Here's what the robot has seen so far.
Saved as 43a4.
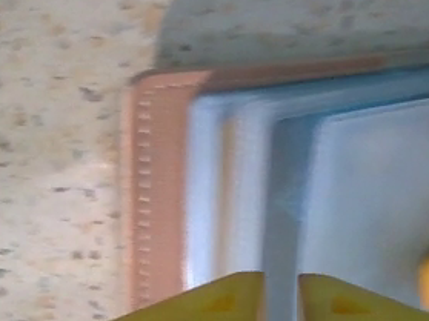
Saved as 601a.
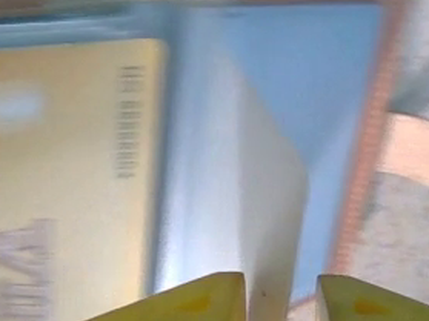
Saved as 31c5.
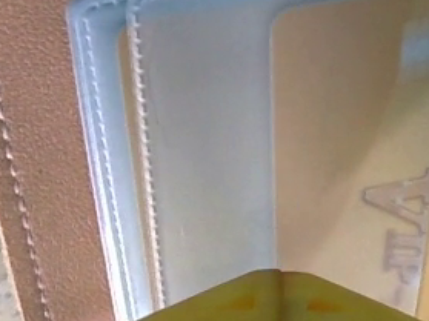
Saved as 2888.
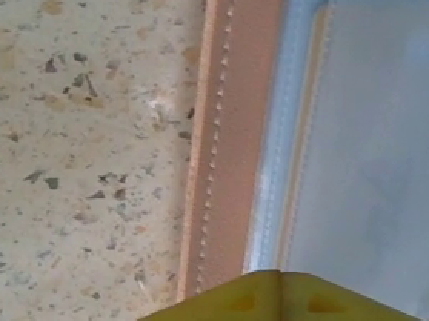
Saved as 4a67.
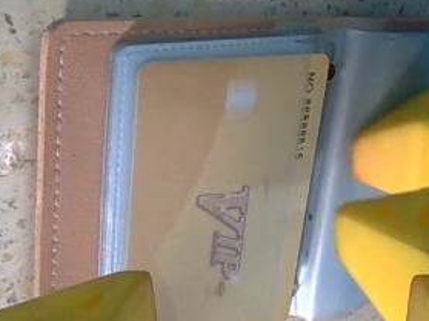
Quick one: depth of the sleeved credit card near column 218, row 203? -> roughly 15.4 cm
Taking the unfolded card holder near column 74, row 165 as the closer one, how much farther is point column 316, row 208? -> roughly 4.5 cm
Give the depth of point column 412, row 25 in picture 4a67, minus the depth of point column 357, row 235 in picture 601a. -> -3.5 cm
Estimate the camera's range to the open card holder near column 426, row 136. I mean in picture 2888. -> roughly 12.8 cm
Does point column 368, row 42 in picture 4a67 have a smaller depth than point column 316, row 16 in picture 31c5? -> no
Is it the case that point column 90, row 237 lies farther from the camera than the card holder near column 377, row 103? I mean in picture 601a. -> no
